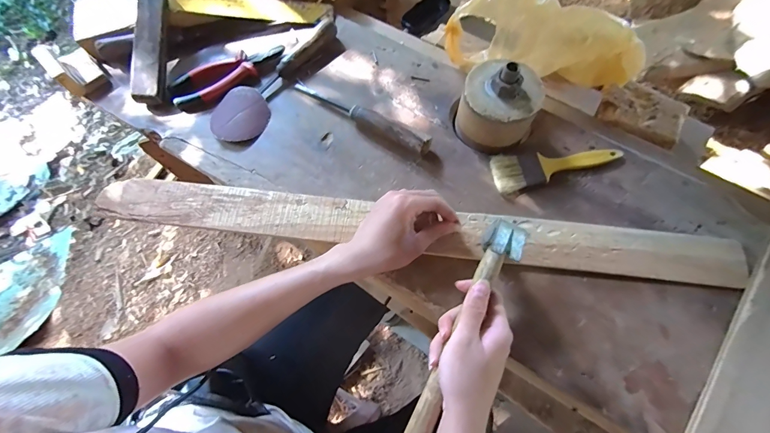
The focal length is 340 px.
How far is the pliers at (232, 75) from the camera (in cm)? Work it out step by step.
Edges: (171, 100), (284, 47)
Physical span parallel to the image plane ≈ 19.9 cm
Span in pixels = √((284 - 171)² + (100 - 47)²) = 125 px
Depth = focal length × physical span / span in pixels = 340 × 19.9 / 125 = 54.1 cm
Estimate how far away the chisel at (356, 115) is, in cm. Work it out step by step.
Edges: (295, 83), (429, 148)
Physical span parallel to the image plane ≈ 21.8 cm
Span in pixels = √((429 - 295)² + (148 - 83)²) = 149 px
Depth = focal length × physical span / span in pixels = 340 × 21.8 / 149 = 49.7 cm
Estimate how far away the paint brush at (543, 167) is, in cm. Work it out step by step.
Edges: (489, 163), (623, 156)
Physical span parallel to the image plane ≈ 18.5 cm
Span in pixels = √((623 - 489)² + (163 - 156)²) = 134 px
Depth = focal length × physical span / span in pixels = 340 × 18.5 / 134 = 46.9 cm
